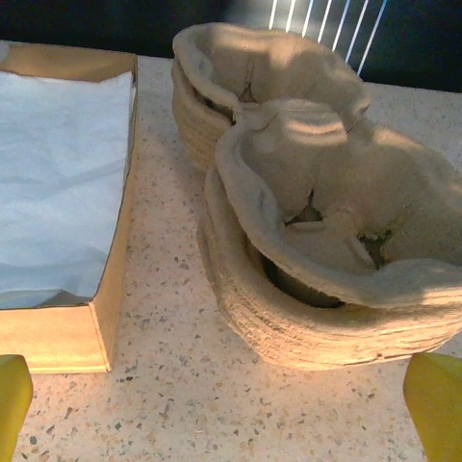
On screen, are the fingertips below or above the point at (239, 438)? above
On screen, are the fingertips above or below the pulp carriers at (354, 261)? below
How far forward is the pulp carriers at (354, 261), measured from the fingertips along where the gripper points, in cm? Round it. 8 cm
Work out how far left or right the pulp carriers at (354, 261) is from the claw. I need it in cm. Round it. 6 cm right
